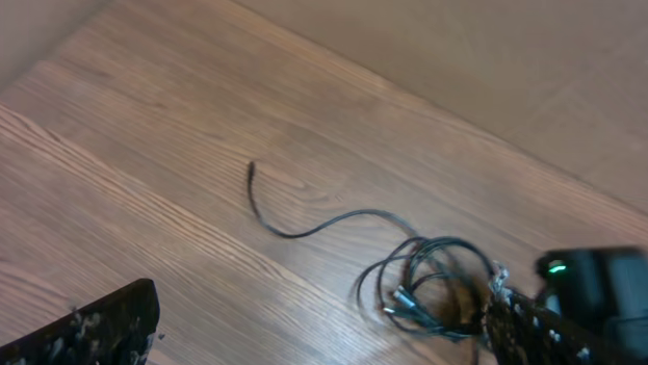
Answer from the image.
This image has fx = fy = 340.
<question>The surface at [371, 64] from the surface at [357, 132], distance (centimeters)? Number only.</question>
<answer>13.8</answer>
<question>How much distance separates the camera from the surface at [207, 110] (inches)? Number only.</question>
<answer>21.4</answer>
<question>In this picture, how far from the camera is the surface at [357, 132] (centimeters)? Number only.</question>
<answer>56.4</answer>
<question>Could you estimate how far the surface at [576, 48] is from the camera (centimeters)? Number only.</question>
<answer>41.6</answer>
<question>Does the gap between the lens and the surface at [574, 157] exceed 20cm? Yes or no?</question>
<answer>Yes</answer>
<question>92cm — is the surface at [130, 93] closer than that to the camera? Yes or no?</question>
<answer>Yes</answer>
